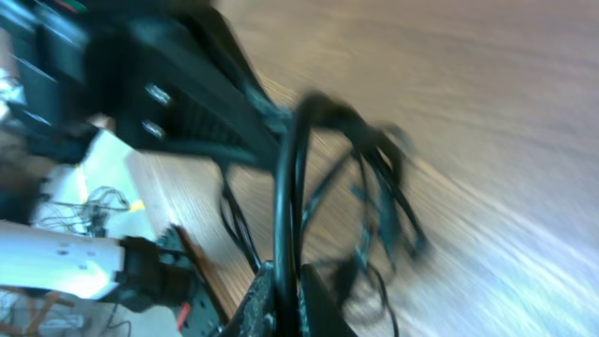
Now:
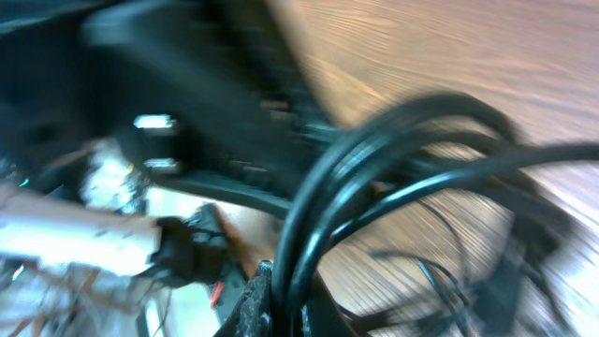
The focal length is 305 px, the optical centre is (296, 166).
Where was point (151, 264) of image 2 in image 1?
[115, 284]
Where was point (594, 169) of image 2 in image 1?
[512, 179]
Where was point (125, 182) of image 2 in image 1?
[79, 213]
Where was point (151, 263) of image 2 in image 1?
[115, 283]
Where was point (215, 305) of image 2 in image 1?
[182, 328]
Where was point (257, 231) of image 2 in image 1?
[224, 251]
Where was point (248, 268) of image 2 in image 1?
[216, 287]
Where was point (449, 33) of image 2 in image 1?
[395, 65]
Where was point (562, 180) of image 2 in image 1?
[489, 188]
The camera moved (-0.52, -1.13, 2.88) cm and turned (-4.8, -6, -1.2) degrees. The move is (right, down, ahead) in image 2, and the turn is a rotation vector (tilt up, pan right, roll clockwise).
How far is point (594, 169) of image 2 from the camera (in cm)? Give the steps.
Match in image 1: (512, 179)
Lens distortion: small
Corrected for the turn = (512, 179) rotated by (4.8, 6, 1.2) degrees = (564, 159)
Shift in x = 564 - 594 = -30 px
Pixels from centre = 564 - 296 = 268 px
Depth = (focal length * move right - pixels from centre * move ahead) / shift = (305 * (-0.52) - 268 * 2.88) / (-30) = (-158.6 - 771.84) / (-30) = -930.44 / (-30) = 31.0 cm
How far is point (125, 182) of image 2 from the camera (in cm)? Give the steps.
Match in image 1: (79, 213)
Lens distortion: small
Corrected for the turn = (79, 213) rotated by (4.8, 6, 1.2) degrees = (125, 181)
Shift in y = 181 - 182 = -1 px, too small to triangulate
Depth ≈ 267.8 cm
